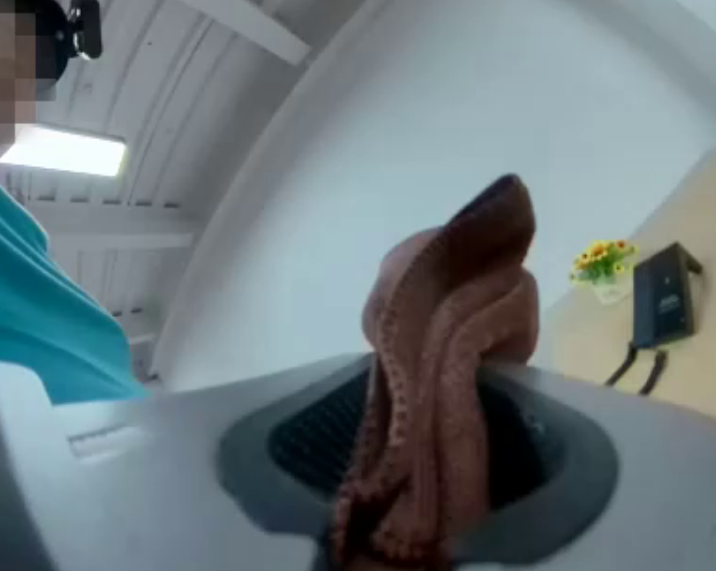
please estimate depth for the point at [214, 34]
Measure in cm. That's 120.4 centimetres.
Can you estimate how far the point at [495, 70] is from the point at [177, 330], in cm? Looks like 350.5 centimetres.
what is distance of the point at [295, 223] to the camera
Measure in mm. I'd say 1716 millimetres.
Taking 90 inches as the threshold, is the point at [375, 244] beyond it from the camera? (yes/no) no
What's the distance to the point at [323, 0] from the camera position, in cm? Roughly 123.7 centimetres.
